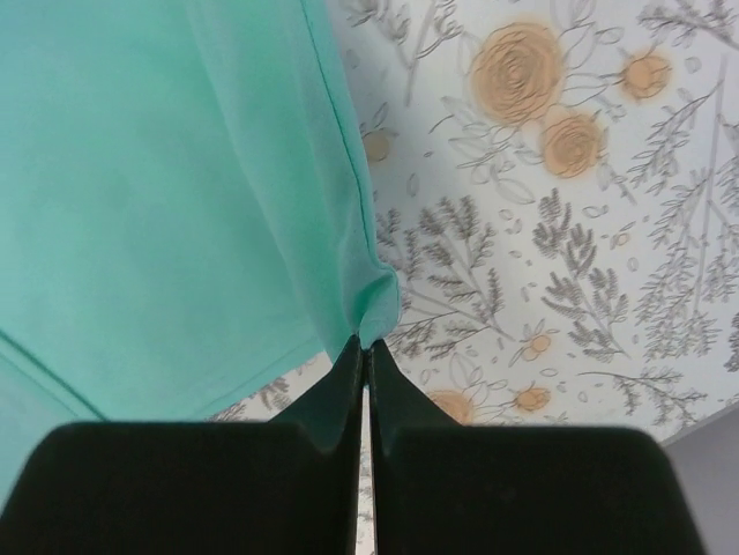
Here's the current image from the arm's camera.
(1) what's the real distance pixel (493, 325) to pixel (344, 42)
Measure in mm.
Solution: 152 millimeters
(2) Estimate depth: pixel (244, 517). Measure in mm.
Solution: 30 millimeters
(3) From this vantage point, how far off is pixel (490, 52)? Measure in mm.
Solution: 182 millimeters
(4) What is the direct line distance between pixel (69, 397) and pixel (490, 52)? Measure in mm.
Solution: 266 millimeters
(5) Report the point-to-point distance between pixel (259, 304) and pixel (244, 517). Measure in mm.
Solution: 199 millimeters
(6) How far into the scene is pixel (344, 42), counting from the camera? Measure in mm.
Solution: 176 millimeters
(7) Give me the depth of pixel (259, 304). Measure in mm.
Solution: 223 millimeters
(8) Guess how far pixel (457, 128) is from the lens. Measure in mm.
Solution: 194 millimeters
